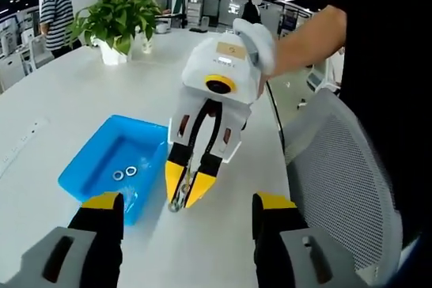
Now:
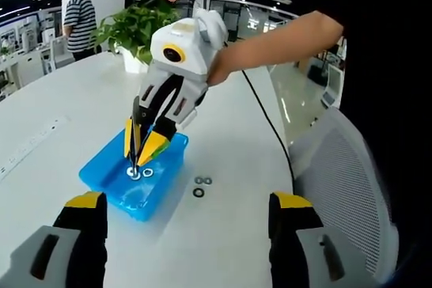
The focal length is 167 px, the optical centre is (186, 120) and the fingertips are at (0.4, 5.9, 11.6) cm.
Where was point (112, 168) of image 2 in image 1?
[93, 170]
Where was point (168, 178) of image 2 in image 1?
[152, 174]
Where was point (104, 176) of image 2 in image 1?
[85, 179]
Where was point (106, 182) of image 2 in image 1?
[88, 186]
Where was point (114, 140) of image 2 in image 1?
[92, 139]
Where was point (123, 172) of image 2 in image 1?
[106, 173]
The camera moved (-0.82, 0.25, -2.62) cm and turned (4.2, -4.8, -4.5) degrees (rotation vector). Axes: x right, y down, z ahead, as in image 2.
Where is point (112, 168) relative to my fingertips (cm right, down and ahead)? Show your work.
Match in image 1: (93, 170)
Lens distortion: too large to triangulate
Depth by eye ≈ 27.6 cm
Right of the camera ≈ -13.4 cm
Down from the camera ≈ 8.8 cm
From the fingertips = (right, down, depth) - fingertips = (-13.4, 8.8, 27.6) - (0.4, 5.9, 11.6) = (-13.8, 2.9, 16.0) cm
Would the fingertips close on that exact spot? no
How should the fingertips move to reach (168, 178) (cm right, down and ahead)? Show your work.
Match in image 1: (152, 174)
Lens distortion: small
Without the rotation = (152, 174) rotated by (-4.2, 4.8, 4.5) degrees = (161, 185)
Disparity in x = 161 - 168 = -7 px, too small to triangulate
Depth by eye ≈ 25.4 cm
Right of the camera ≈ -2.9 cm
Down from the camera ≈ 9.3 cm
From the fingertips = (right, down, depth) - fingertips = (-2.9, 9.3, 25.4) - (0.4, 5.9, 11.6) = (-3.3, 3.4, 13.8) cm
Would the fingertips close on that exact spot? no
